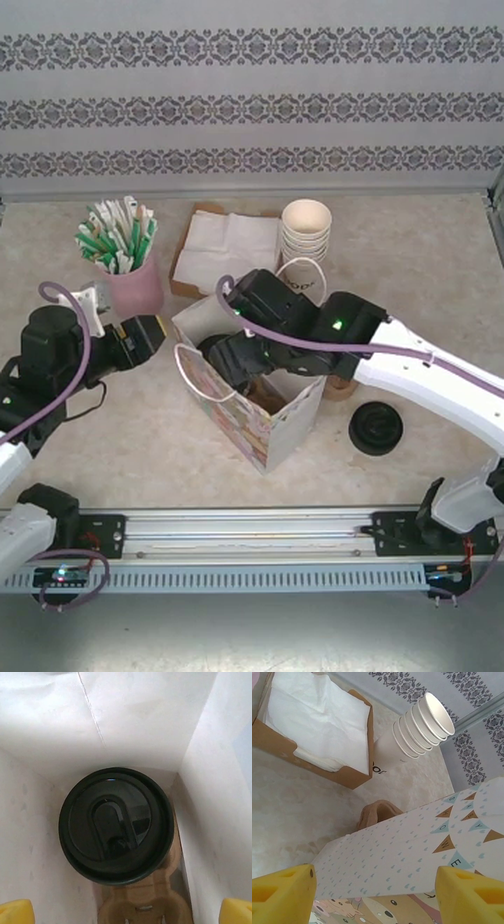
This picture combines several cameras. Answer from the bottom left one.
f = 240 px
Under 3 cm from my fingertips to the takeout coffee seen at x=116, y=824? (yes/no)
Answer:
No.
